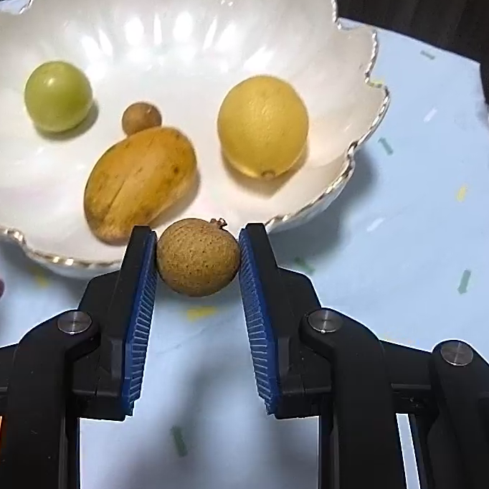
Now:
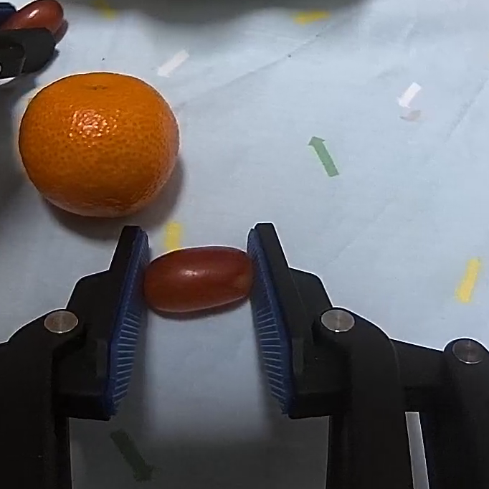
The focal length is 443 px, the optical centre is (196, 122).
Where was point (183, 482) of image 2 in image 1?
out of view
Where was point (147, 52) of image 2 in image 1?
hidden
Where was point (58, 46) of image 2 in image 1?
[5, 308]
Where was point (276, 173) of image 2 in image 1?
[141, 448]
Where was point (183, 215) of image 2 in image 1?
hidden
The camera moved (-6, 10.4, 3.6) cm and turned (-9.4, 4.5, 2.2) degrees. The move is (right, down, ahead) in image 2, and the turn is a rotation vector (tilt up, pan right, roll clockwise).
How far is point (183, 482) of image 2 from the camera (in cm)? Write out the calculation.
In image 1: out of view, so can't triangulate
Depth ~ 8.6 cm
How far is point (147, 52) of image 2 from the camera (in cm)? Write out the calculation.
In image 1: hidden, so can't triangulate
Depth ~ 17.8 cm
